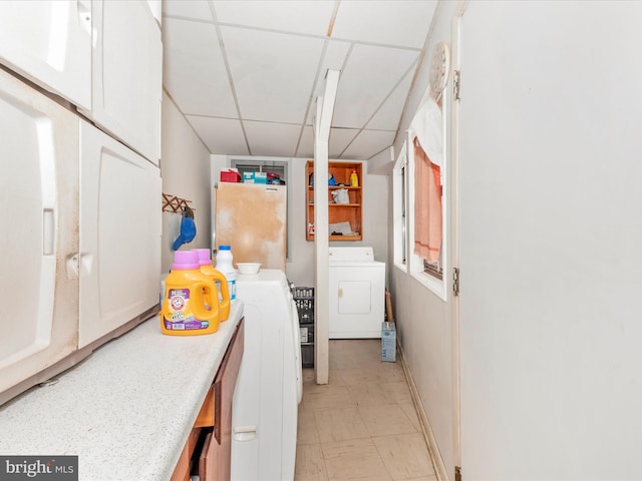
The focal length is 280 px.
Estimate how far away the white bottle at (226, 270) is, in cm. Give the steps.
Edges: (219, 245), (232, 301)
True size ≈ 25.0 cm
Apparent size = sqrt((232 - 219)^2 + (301 - 245)^2) = 57 px
Distance = focal length * true size / apparent size = 280 * 25.0 / 57 = 122.8 cm
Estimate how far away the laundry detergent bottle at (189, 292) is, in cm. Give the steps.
Edges: (188, 250), (188, 336)
True size ≈ 25.6 cm
Apparent size = 336 - 250 = 86 px
Distance = focal length * true size / apparent size = 280 * 25.6 / 86 = 83.3 cm
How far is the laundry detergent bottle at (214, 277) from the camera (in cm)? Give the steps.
Edges: (200, 248), (227, 319)
True size ≈ 26.0 cm
Apparent size = sqrt((227 - 200)^2 + (319 - 248)^2) = 76 px
Distance = focal length * true size / apparent size = 280 * 26.0 / 76 = 95.8 cm
